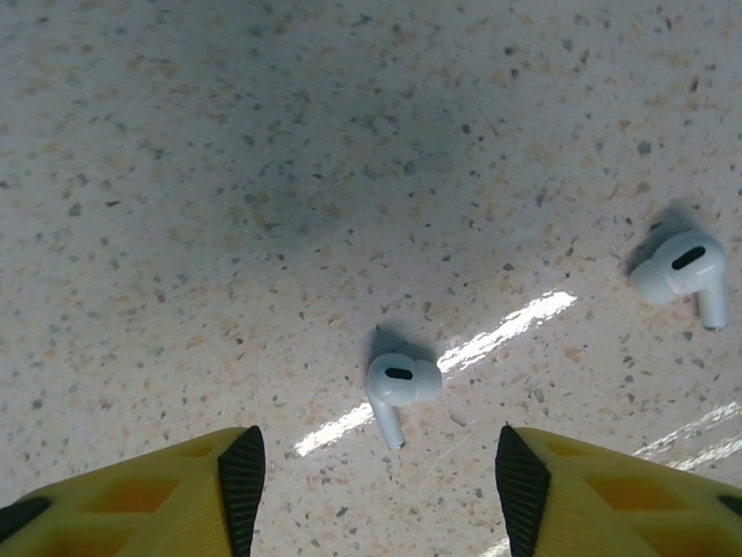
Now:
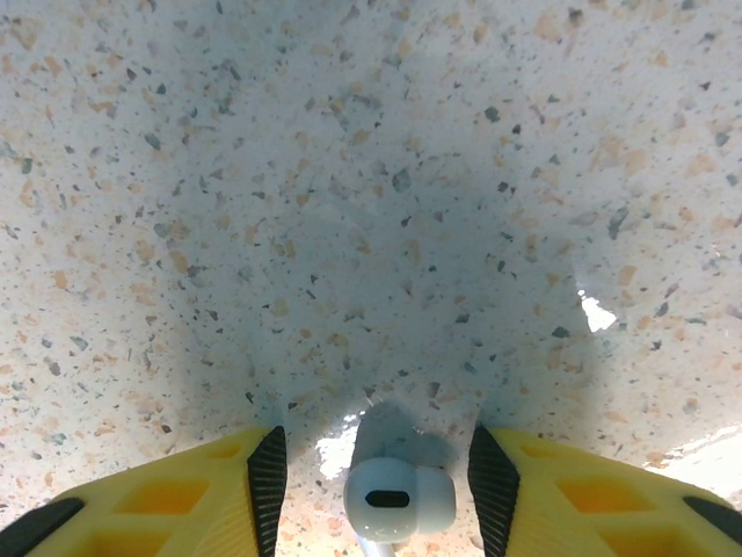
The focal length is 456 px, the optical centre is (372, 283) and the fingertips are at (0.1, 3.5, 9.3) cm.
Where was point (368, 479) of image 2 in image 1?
[386, 362]
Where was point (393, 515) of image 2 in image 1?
[402, 384]
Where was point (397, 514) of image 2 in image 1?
[404, 385]
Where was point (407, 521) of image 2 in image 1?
[411, 390]
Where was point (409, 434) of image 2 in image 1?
[410, 339]
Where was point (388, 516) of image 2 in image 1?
[399, 385]
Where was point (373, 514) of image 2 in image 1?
[390, 384]
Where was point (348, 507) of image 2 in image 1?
[373, 381]
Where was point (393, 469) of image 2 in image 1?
[401, 358]
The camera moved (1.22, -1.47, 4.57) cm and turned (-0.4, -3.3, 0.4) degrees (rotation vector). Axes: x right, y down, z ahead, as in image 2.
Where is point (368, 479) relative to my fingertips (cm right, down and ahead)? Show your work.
Same point in image 1: (386, 362)
Lens distortion: small
Corrected for the turn = (386, 362) rotated by (0.4, 3.3, -0.4) degrees = (413, 359)
Shift in y = 359 - 479 = -120 px
Pixels from centre = 359 - 283 = 76 px
Depth = (focal length · move down - pixels from centre · move ahead) / shift = (456 · (-1.47) - 76 · 4.57) / (-120) = (-670.32 - 347.32) / (-120) = -1017.64 / (-120) = 8.5 cm
Right of the camera = (x - centre x) · depth / focal length = (368 - 372) · 8.5 / 456 = -0.1 cm
Down from the camera = (y - centre y) · depth / focal length = (479 - 283) · 8.5 / 456 = 3.7 cm
Offset = (right, down, depth) - fingertips = (-0.1, 3.7, 8.5) - (0.1, 3.5, 9.3) = (-0.2, 0.2, -0.8) cm
Between the fingers? yes
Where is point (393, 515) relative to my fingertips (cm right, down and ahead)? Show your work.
Same point in image 1: (402, 384)
Lens distortion: small
Corrected for the turn = (402, 384) rotated by (0.4, 3.3, -0.4) degrees = (429, 381)
Shift in y = 381 - 515 = -134 px
Pixels from centre = 381 - 283 = 98 px
Depth = (focal length · move down - pixels from centre · move ahead) / shift = (456 · (-1.47) - 98 · 4.57) / (-134) = (-670.32 - 447.86) / (-134) = -1118.18 / (-134) = 8.3 cm
Right of the camera = (x - centre x) · depth / focal length = (393 - 372) · 8.3 / 456 = 0.4 cm
Down from the camera = (y - centre y) · depth / focal length = (515 - 283) · 8.3 / 456 = 4.2 cm
Offset = (right, down, depth) - fingertips = (0.4, 4.2, 8.3) - (0.1, 3.5, 9.3) = (0.3, 0.7, -1.0) cm
Between the fingers? yes
